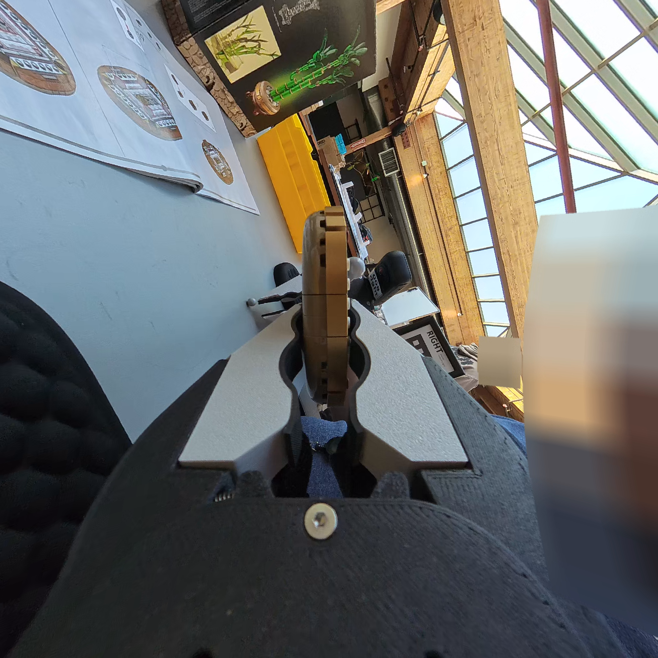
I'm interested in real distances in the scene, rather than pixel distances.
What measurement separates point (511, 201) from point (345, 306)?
5.13m

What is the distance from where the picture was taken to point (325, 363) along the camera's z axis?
0.359 ft

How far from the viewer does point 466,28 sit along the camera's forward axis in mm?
3569

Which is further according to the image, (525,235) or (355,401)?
(525,235)

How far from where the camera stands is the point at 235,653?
3.7 centimetres

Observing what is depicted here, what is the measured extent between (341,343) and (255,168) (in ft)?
1.82

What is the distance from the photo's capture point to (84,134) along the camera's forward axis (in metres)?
0.17

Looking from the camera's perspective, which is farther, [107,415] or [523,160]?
[523,160]

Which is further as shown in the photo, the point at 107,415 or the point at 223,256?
the point at 223,256

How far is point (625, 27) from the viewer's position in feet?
12.13

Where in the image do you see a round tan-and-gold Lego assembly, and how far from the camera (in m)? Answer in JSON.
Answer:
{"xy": [325, 284], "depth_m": 0.102}

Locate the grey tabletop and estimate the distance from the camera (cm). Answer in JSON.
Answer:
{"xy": [124, 284], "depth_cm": 17.0}

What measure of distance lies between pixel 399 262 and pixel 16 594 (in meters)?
0.34

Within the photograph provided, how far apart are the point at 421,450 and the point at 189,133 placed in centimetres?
39.3

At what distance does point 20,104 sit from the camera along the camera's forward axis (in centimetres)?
14.1

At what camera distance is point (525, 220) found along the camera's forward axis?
409.7 cm

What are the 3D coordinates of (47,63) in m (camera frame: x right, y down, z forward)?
(-0.166, -0.156, 0.163)

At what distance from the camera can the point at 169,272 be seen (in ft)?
0.69

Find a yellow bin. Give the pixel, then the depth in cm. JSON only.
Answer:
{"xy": [292, 178], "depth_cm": 62.3}

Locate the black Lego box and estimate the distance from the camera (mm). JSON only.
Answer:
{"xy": [284, 53], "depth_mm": 398}

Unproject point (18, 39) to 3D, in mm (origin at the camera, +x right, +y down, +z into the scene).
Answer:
(-169, -157, 150)
